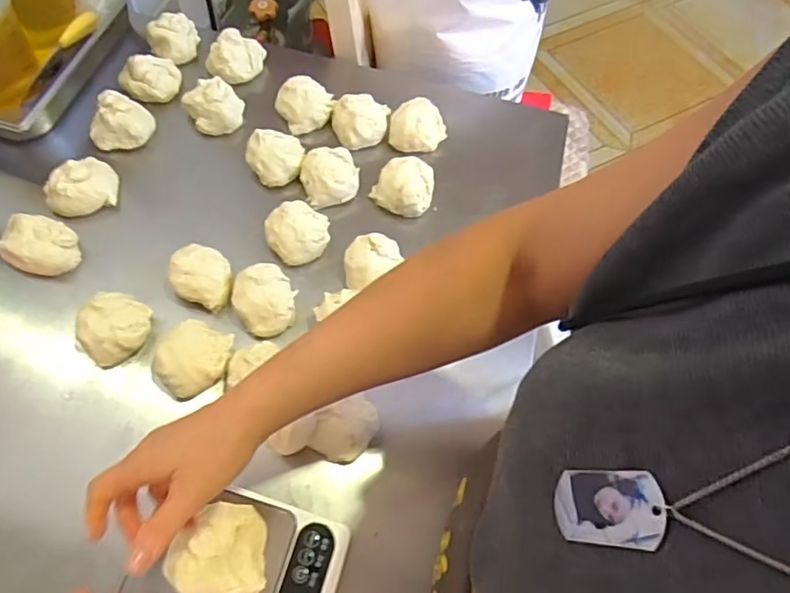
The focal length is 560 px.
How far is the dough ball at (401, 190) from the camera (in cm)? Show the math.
Edge pixels: (368, 193), (433, 193)
Actual size ≈ 7.6 cm
Apparent size = 433 − 368 = 65 px
Depth = focal length × actual size / apparent size = 560 × 7.6 / 65 = 65.5 cm
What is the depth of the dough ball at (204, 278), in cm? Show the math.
Edge pixels: (209, 247), (209, 311)
Actual size ≈ 7.0 cm
Apparent size = 311 − 247 = 64 px
Depth = focal length × actual size / apparent size = 560 × 7.0 / 64 = 61.2 cm
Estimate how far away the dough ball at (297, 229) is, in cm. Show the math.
Edge pixels: (264, 233), (329, 233)
Actual size ≈ 7.4 cm
Apparent size = 329 − 264 = 65 px
Depth = focal length × actual size / apparent size = 560 × 7.4 / 65 = 63.8 cm
